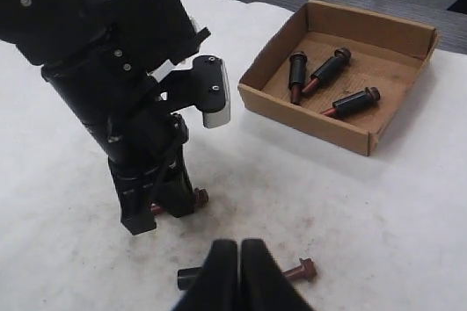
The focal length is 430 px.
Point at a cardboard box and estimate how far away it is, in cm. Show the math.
Pixel: (390, 47)
Edge pixels: (271, 39), (405, 94)
Apparent size = sqrt((405 - 271)**2 + (94 - 39)**2) = 145 px
Physical size ~ 16.0 cm
Distance from the camera = focal length * physical size / apparent size = 430 * 16.0 / 145 = 47.4 cm
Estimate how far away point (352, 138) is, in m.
0.415
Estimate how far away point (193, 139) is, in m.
0.486
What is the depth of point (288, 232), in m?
0.400
